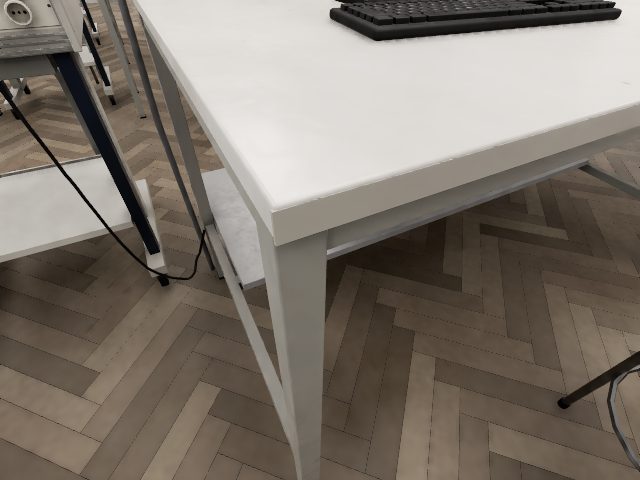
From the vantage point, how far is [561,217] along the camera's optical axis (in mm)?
1583

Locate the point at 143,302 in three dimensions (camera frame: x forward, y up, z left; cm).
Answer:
(120.5, -22.7, 64.2)

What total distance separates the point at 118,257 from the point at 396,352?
3.795 ft

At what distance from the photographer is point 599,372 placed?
1.03 meters

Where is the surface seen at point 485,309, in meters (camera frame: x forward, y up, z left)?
(1.195, -0.251, -0.597)

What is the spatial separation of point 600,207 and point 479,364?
1.21 metres

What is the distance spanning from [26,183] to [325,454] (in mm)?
1390

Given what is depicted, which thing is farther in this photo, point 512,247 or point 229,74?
point 512,247

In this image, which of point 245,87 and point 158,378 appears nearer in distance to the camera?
point 245,87

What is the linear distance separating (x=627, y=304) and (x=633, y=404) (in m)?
0.42

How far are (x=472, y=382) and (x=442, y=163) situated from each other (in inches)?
39.96

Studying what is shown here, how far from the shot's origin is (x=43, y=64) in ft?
2.50

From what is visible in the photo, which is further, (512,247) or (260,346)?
(512,247)

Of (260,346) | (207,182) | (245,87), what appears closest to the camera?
(245,87)

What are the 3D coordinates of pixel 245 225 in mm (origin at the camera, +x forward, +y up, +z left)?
(1063, 47, 239)

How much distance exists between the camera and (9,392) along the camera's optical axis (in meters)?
0.97

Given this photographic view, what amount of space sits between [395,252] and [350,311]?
1.197ft

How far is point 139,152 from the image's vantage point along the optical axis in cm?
200.5

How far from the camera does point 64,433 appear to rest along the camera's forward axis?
0.89 metres

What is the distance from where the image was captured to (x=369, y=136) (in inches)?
8.27

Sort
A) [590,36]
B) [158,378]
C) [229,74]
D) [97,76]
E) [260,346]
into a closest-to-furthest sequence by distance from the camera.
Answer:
1. [229,74]
2. [590,36]
3. [260,346]
4. [158,378]
5. [97,76]

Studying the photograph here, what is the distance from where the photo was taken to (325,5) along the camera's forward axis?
56.8cm

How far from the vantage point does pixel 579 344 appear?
1.10 m
